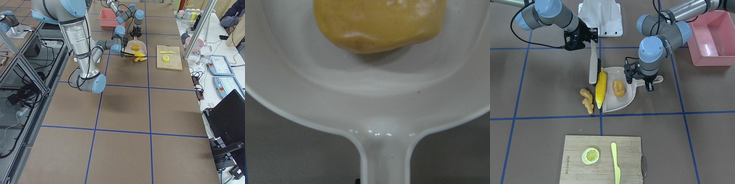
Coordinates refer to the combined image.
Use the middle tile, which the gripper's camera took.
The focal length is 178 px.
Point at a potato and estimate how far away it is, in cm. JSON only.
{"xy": [379, 23], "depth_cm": 11.9}
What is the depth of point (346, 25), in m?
0.12
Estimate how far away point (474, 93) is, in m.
0.13
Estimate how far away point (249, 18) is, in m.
0.14
